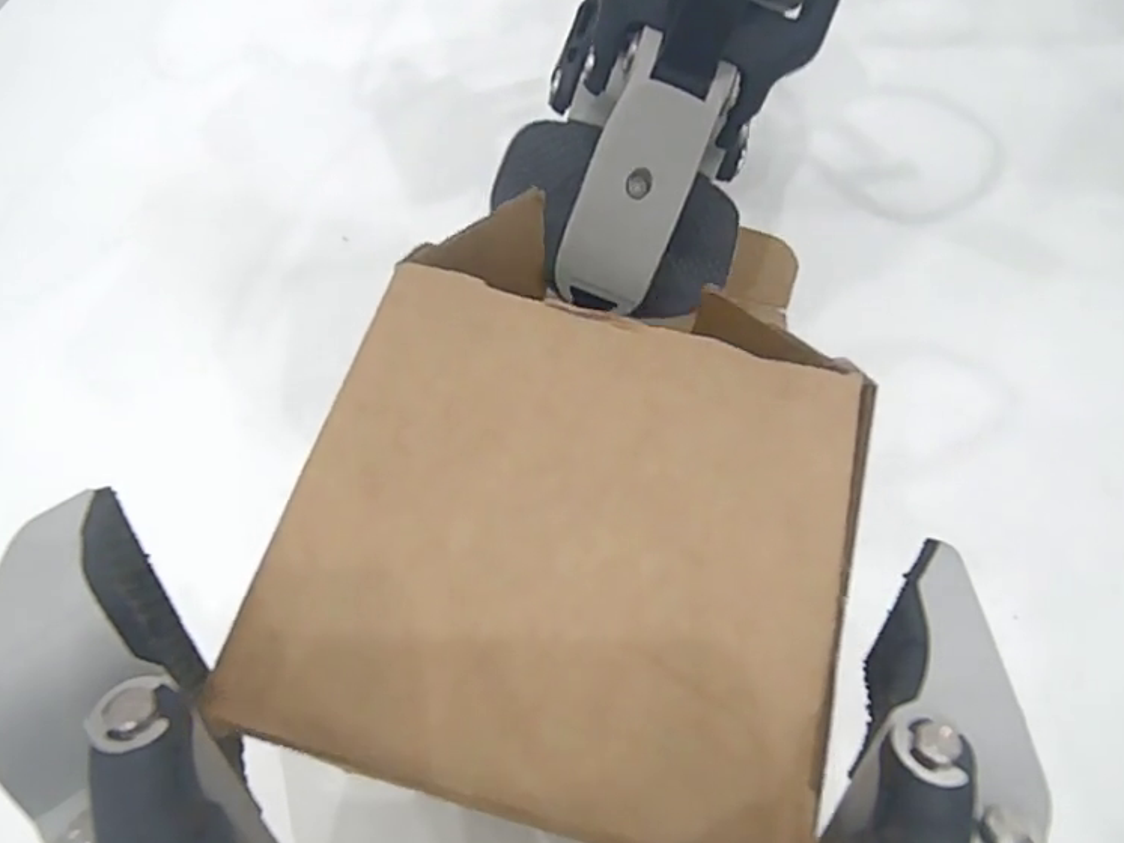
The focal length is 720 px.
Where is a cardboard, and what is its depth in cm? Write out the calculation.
Position in the image: (549, 584)
Endpoints: (320, 432), (844, 589)
Apparent size = sqrt((844 - 320)**2 + (589 - 432)**2) = 547 px
Physical size ~ 7.8 cm
Depth = focal length * physical size / apparent size = 720 * 7.8 / 547 = 10.3 cm
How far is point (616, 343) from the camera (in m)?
0.114
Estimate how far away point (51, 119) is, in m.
0.248
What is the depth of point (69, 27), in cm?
26.9
